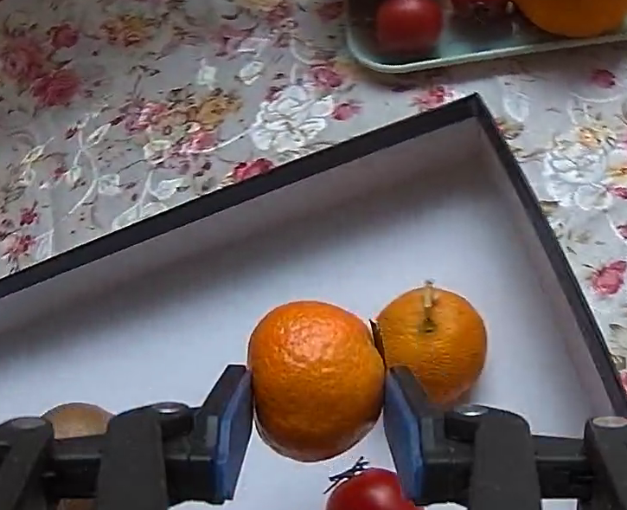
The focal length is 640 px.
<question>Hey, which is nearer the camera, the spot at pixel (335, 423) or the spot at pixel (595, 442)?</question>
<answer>spot at pixel (595, 442)</answer>
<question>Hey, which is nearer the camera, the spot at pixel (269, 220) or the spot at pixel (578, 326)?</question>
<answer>spot at pixel (578, 326)</answer>
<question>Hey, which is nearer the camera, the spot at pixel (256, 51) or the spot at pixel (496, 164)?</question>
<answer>spot at pixel (496, 164)</answer>
